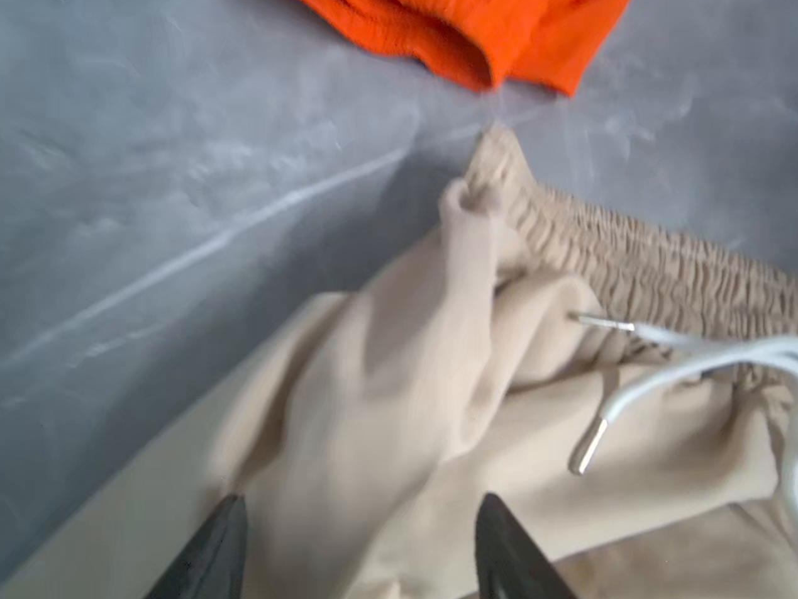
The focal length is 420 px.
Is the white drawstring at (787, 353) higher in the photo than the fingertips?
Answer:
yes
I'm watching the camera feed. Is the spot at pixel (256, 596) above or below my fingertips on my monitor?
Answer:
below
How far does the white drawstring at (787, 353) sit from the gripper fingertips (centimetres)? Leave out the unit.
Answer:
15.8
